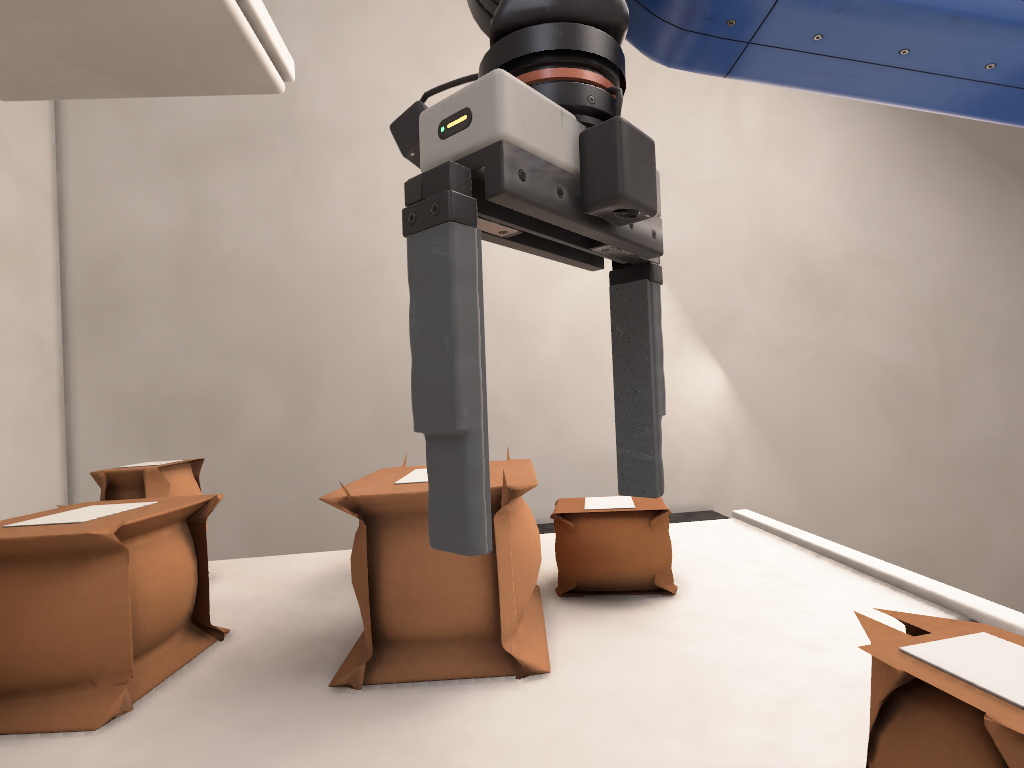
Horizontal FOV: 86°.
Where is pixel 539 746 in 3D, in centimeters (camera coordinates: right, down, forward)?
(2.1, 27.2, 41.6)

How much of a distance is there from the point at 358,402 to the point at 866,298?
71.63 inches

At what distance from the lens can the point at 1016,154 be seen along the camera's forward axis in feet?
6.684

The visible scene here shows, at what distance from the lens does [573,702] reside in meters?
0.473

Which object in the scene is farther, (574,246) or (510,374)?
(510,374)

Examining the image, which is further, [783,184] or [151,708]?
[783,184]

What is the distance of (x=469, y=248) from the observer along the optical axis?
0.199 metres

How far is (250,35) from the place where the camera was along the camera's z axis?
1032mm

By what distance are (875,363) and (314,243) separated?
199.9cm

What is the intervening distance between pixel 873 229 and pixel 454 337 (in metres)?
2.293

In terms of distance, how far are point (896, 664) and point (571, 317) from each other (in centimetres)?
169.5

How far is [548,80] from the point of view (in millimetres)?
236

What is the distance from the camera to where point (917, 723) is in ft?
0.790

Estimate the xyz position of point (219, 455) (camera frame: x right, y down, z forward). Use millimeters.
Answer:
(-956, 234, 1811)

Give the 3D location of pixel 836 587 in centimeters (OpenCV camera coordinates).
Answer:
(41.1, 25.8, 70.1)

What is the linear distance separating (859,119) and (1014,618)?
79.90 inches

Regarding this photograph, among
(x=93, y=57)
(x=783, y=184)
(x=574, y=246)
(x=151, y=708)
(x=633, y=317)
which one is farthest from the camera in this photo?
(x=783, y=184)

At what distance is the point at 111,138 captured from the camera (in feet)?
6.009

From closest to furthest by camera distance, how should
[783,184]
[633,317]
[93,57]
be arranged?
[633,317], [93,57], [783,184]

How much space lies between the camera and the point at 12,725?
483 mm

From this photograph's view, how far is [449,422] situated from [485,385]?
0.020 metres

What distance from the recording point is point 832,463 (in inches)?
76.47

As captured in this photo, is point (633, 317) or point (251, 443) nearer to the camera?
point (633, 317)
